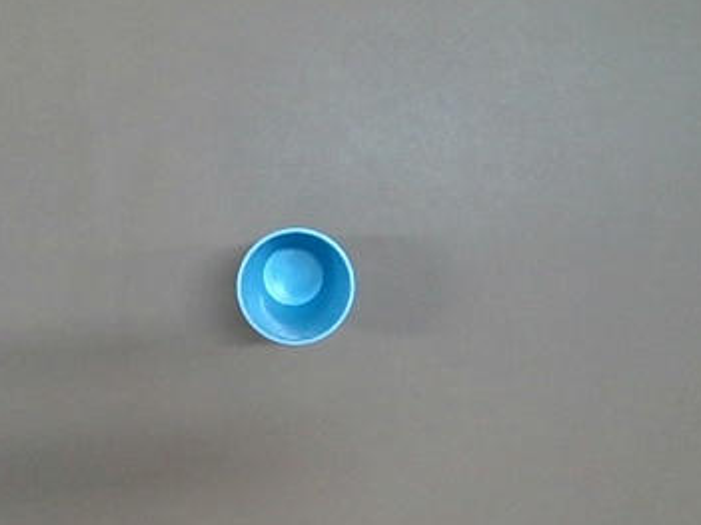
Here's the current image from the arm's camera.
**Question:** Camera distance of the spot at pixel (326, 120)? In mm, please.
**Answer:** Around 618 millimeters.

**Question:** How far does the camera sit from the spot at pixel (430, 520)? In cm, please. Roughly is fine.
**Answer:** Around 64 centimeters.

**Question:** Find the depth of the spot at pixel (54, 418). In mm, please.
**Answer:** Around 614 millimeters.

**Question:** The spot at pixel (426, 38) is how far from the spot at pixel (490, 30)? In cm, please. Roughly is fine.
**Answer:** Around 5 centimeters.

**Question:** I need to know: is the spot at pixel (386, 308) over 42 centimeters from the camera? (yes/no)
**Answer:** Yes.

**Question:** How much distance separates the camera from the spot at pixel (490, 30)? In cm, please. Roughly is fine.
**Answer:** Around 62 centimeters.

